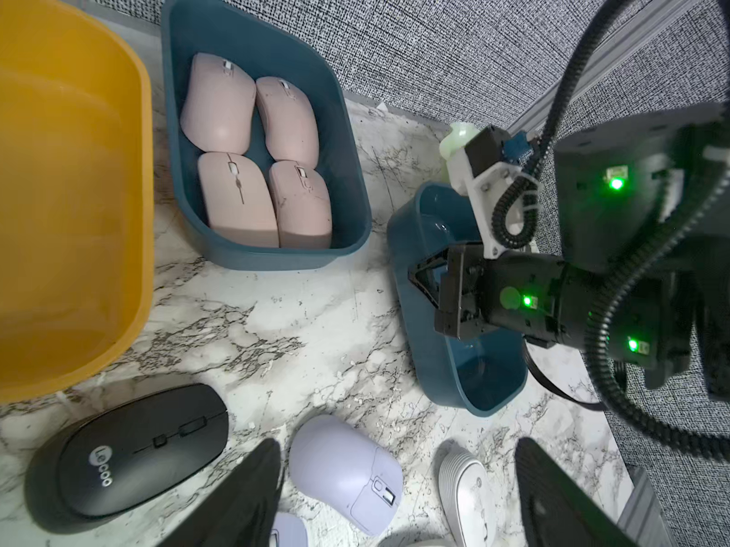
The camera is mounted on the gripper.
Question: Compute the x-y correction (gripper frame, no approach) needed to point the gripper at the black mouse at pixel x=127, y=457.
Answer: 5.9 inches to the left, then 3.0 inches down

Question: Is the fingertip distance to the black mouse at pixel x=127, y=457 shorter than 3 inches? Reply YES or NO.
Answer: NO

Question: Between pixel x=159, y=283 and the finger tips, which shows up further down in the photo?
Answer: the finger tips

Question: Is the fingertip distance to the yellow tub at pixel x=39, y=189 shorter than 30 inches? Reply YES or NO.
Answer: YES

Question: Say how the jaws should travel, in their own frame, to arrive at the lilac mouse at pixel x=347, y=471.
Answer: 1.3 inches to the left, then 5.7 inches down, then 3.4 inches forward

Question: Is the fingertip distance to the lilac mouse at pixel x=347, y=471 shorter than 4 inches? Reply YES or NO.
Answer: NO

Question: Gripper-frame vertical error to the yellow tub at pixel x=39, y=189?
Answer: 1.8 inches up

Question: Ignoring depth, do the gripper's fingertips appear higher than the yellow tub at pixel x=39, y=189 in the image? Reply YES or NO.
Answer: NO

